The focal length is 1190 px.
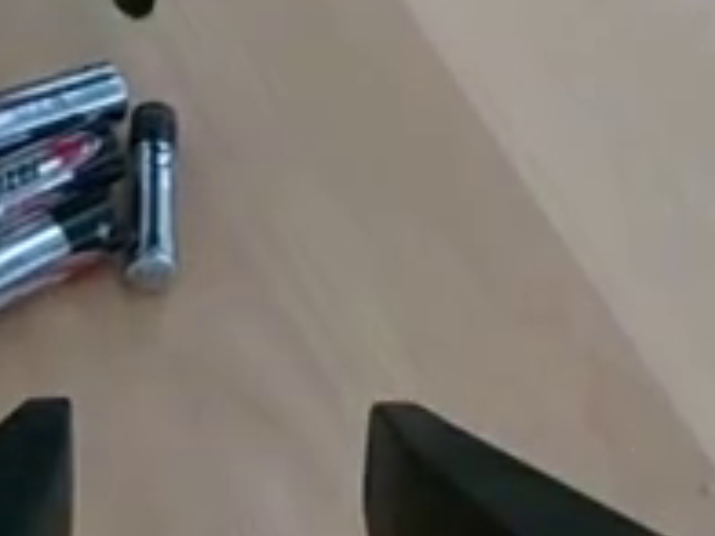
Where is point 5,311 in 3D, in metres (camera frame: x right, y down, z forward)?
(-0.068, 0.009, 0.219)

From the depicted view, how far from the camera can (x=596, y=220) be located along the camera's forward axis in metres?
0.277

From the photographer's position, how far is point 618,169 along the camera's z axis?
0.289 m

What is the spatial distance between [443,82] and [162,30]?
0.069 metres

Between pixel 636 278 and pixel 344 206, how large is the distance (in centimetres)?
6.4

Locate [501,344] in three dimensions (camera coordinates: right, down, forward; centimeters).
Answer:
(2.7, 1.5, 24.8)

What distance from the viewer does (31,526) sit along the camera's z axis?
7.6 cm

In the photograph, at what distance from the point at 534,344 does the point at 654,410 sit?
0.085ft

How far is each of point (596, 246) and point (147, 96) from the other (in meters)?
0.104

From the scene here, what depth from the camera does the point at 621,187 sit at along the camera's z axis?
11.27 inches

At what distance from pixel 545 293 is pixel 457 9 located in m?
0.089

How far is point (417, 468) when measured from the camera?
0.306ft

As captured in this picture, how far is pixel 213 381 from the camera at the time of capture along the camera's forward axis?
0.223m

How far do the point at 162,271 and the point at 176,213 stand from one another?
1.5cm

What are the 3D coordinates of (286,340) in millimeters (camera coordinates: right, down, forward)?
(-15, 14, 234)

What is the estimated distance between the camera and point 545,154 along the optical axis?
0.285 meters

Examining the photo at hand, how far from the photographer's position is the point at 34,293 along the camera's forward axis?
0.731 feet

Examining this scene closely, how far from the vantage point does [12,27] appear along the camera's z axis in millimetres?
265
